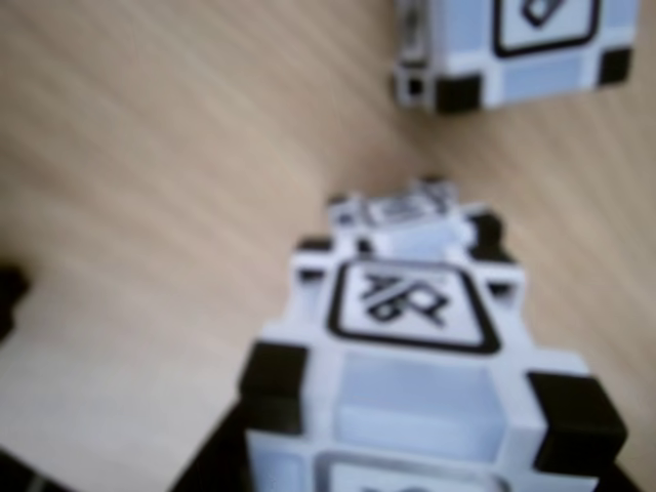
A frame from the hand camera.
depth to pixel [435, 125]: 123 mm.
depth to pixel [460, 127]: 122 mm.
depth to pixel [522, 216]: 135 mm.
depth to pixel [382, 42]: 113 mm.
d(pixel [522, 216], pixel [460, 127]): 60 mm.
